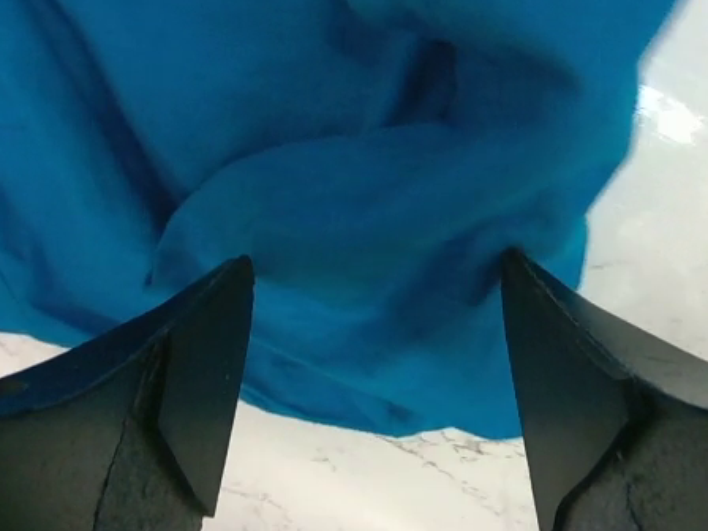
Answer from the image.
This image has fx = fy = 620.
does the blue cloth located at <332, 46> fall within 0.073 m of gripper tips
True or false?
True

